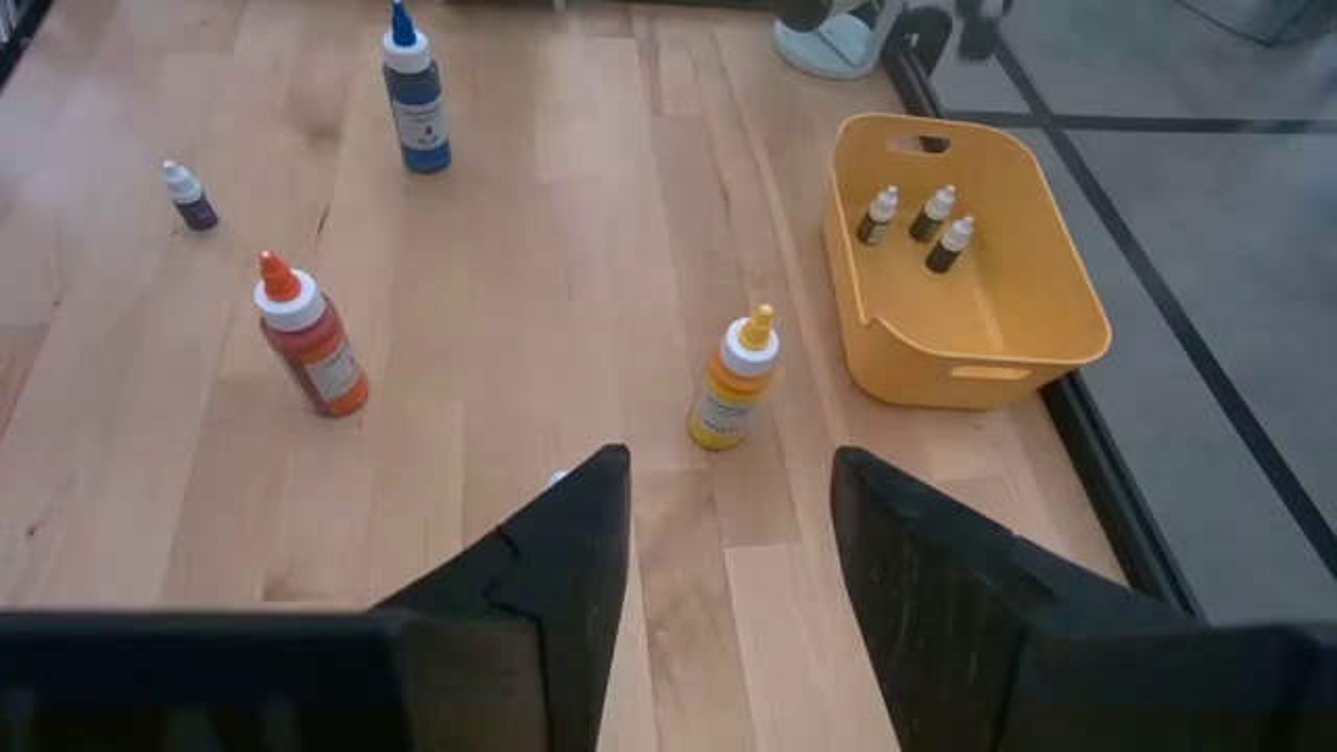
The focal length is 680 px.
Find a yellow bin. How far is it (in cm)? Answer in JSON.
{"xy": [968, 335], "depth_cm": 47.8}
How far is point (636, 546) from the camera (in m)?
0.370
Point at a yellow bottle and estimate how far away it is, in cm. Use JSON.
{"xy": [736, 383], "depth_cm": 34.5}
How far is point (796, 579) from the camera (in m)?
0.372
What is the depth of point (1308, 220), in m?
2.009
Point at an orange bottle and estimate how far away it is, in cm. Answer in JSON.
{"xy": [299, 316], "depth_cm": 31.4}
